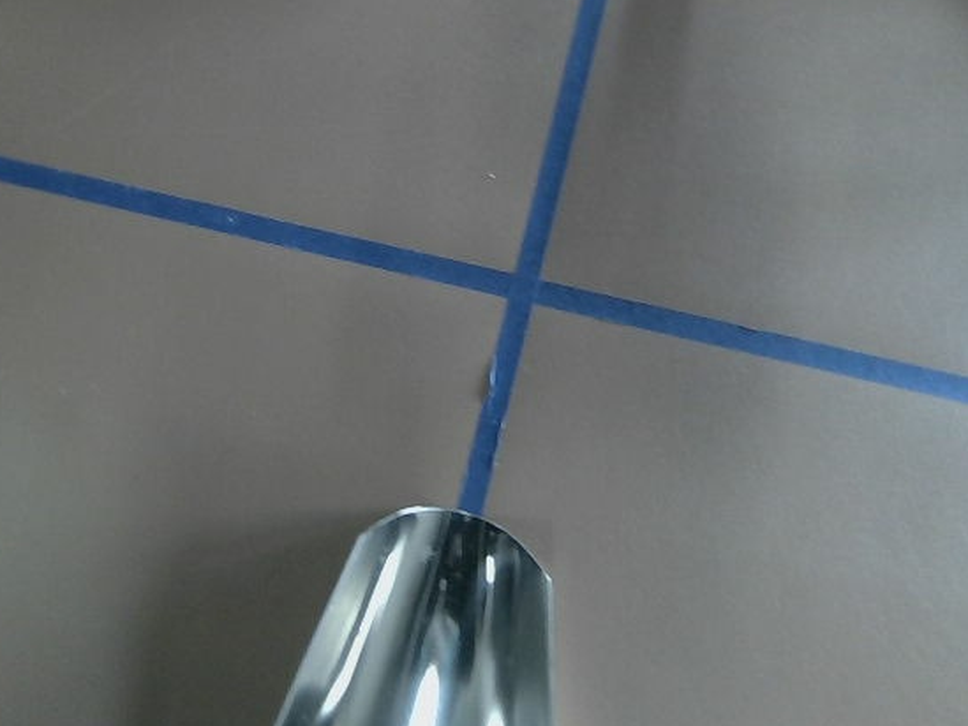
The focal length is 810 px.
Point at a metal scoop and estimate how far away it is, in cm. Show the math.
Location: (427, 659)
Endpoints: (314, 634), (549, 634)
Size in the image = 549 - 314 = 235 px
Actual size ≈ 8.3 cm
Distance from the camera = focal length × actual size / size in the image = 810 × 8.3 / 235 = 28.6 cm
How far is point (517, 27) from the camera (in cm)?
32.9
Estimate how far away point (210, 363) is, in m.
0.32
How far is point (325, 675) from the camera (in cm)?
27.5
